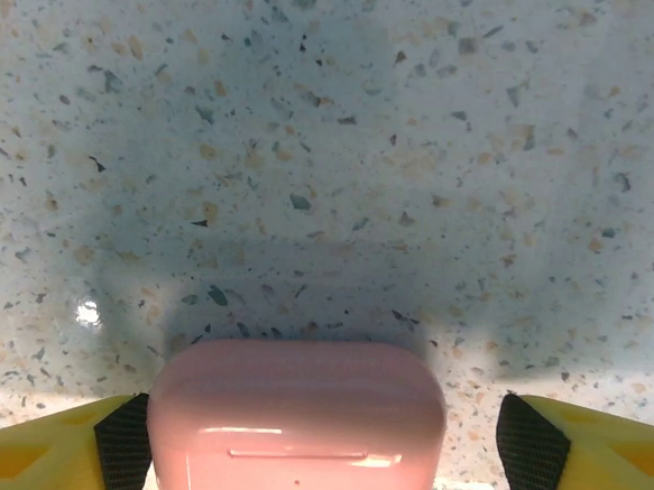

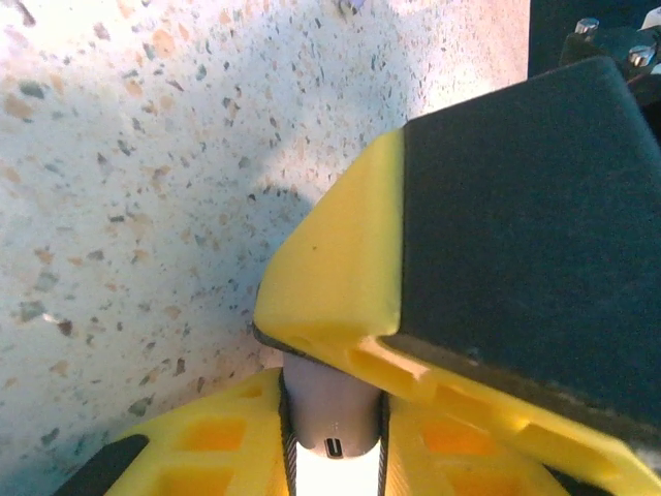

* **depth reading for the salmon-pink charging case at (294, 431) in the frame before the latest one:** 8 cm
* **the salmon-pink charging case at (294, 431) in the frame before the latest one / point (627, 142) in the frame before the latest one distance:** 8 cm
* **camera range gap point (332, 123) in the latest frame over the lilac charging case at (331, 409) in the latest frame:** 5 cm
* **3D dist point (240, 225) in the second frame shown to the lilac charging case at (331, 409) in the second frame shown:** 4 cm
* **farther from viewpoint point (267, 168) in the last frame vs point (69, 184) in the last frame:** point (267, 168) in the last frame
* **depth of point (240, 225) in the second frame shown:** 9 cm
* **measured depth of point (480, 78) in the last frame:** 28 cm
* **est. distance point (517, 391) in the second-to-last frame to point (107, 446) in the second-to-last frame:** 9 cm
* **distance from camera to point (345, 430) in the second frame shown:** 8 cm
